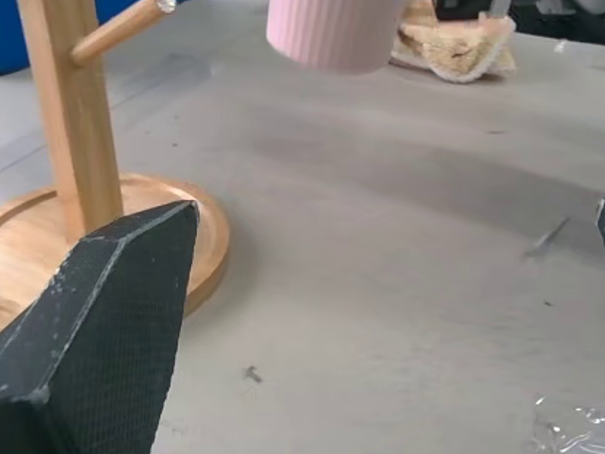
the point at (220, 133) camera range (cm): 39.6
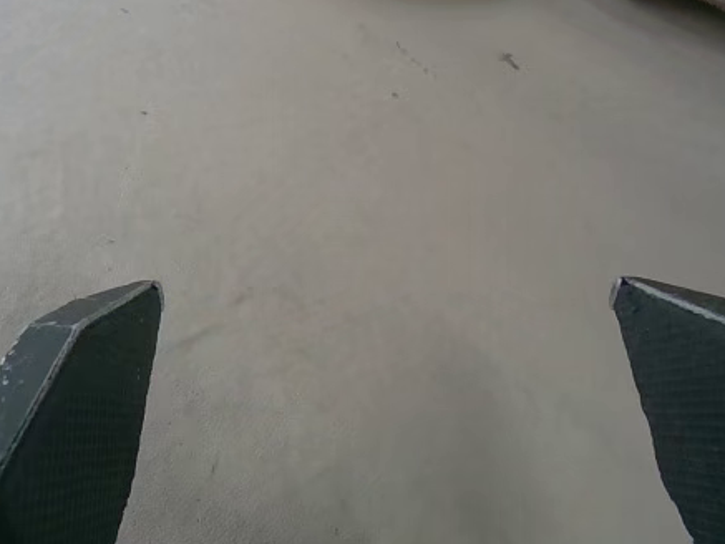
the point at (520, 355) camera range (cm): 14.0
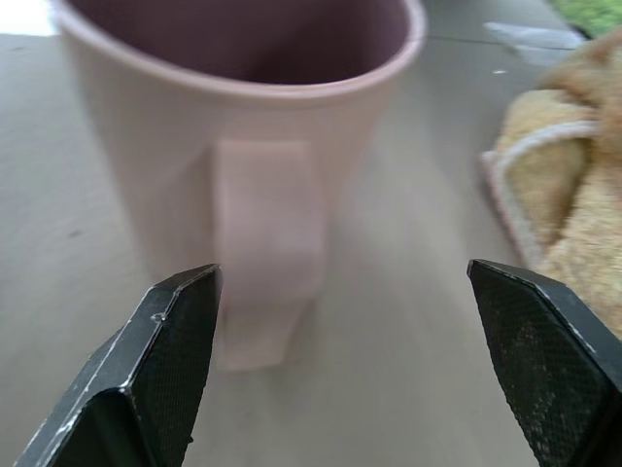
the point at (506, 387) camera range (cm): 8.4
